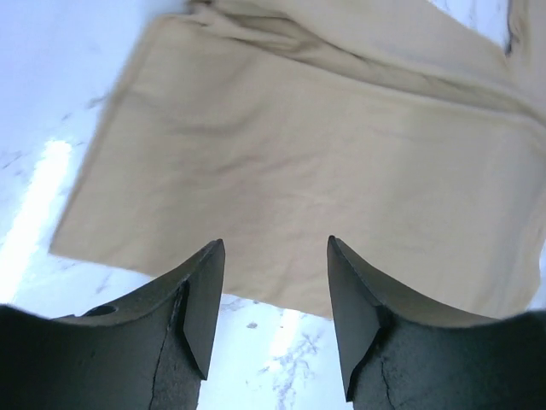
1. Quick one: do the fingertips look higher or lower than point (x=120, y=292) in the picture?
Higher
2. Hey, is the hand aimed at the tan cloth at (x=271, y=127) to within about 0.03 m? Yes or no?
No
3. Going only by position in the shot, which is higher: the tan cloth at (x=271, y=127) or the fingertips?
The tan cloth at (x=271, y=127)
